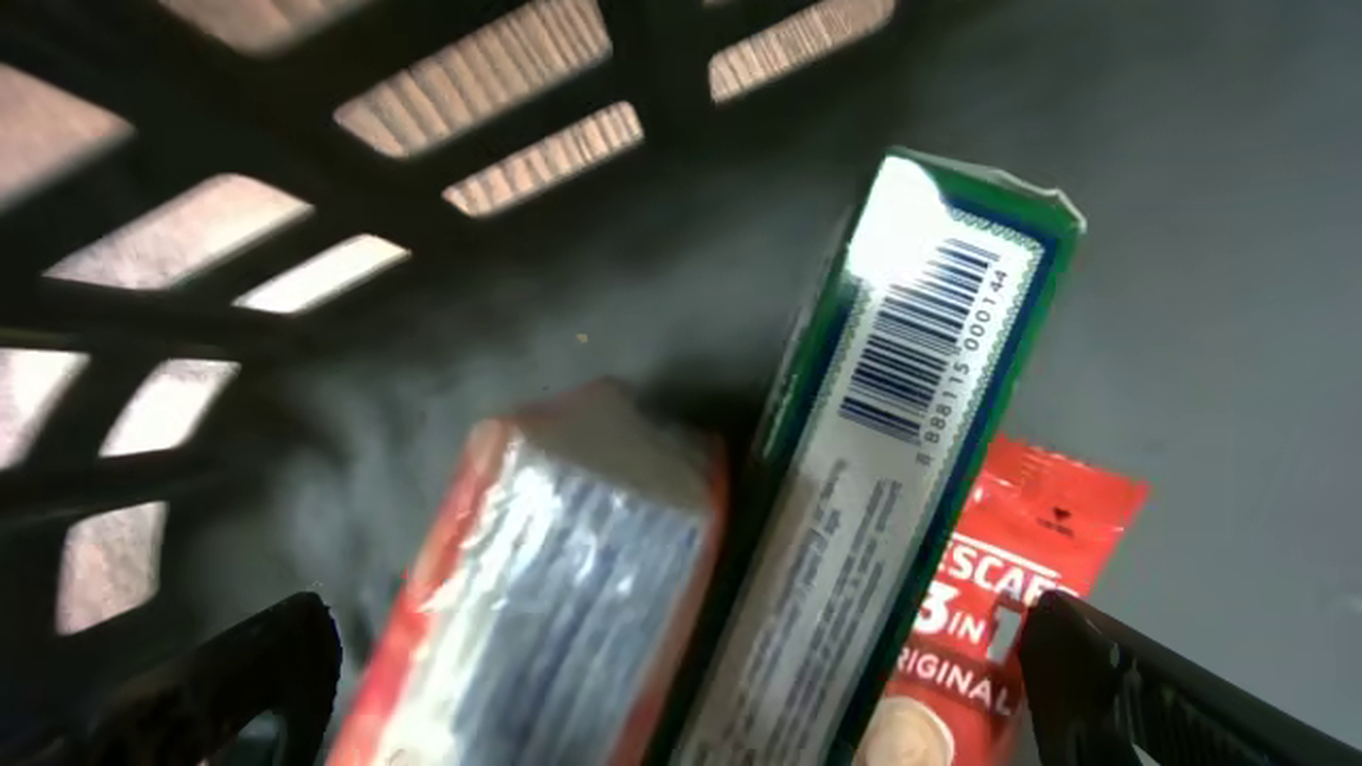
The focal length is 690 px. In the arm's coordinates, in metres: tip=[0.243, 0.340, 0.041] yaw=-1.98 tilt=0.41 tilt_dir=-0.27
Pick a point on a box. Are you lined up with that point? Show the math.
Box: pixel (809, 575)
Going straight down, the gripper lands at: (675, 628)
Offset right in the picture ≈ 0.017 m
Offset up in the picture ≈ 0.012 m
Picture right, in the arm's axes = (cos(yaw), sin(yaw)) = (cos(-1.98), sin(-1.98)) = (-0.398, -0.917)
Picture up, in the arm's axes = (-sin(yaw), cos(yaw)) = (0.917, -0.398)
Move = offset right · picture right + offset up · picture up = 0.017 · (-0.398, -0.917) + 0.012 · (0.917, -0.398) = (0.004, -0.020) m
Goal = tip + move = (0.243, 0.340) + (0.004, -0.020) = (0.247, 0.320) m
Length of the move = √(0.004² + (-0.020)²) = 0.02040 m
Lined up (within 0.02 m)? 0.02040 ≥ 0.02, so no
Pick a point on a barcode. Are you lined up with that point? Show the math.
Barcode: pixel (918, 339)
Going straight down, the gripper lands at: (675, 628)
Offset right in the picture ≈ 0.029 m
Offset up in the picture ≈ 0.040 m
Picture right, in the arm's axes = (cos(yaw), sin(yaw)) = (cos(-1.98), sin(-1.98)) = (-0.398, -0.917)
Picture up, in the arm's axes = (-sin(yaw), cos(yaw)) = (0.917, -0.398)
Move = offset right · picture right + offset up · picture up = 0.029 · (-0.398, -0.917) + 0.040 · (0.917, -0.398) = (0.025, -0.043) m
Goal = tip + move = (0.243, 0.340) + (0.025, -0.043) = (0.268, 0.297) m
Length of the move = √(0.025² + (-0.043)²) = 0.050 m
Lined up (within 0.02 m)? 0.050 ≥ 0.02, so no
